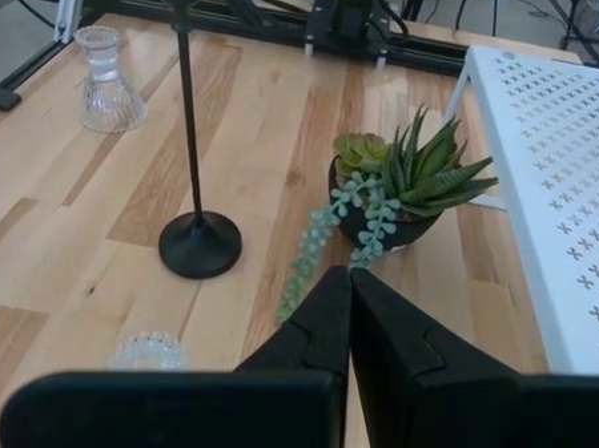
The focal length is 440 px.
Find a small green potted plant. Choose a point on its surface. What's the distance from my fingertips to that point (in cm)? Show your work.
Where the fingertips would meet: at (350, 286), depth ≈ 10.9 cm
Small green potted plant: at (397, 182), depth ≈ 32.4 cm
Forward = object depth - fingertip depth = 32.4 - 10.9 = 21.5 cm
Right of the fingertips ≈ 5.6 cm
Down from the fingertips ≈ -4.0 cm
Distance = √(forward² + right² + down²) = √(21.5² + 5.6² + (-4.0)²) = 22.6 cm
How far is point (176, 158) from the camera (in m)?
0.43
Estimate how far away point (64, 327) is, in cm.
29.8
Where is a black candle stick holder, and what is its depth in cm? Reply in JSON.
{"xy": [199, 237], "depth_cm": 34.8}
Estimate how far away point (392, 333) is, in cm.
7.1
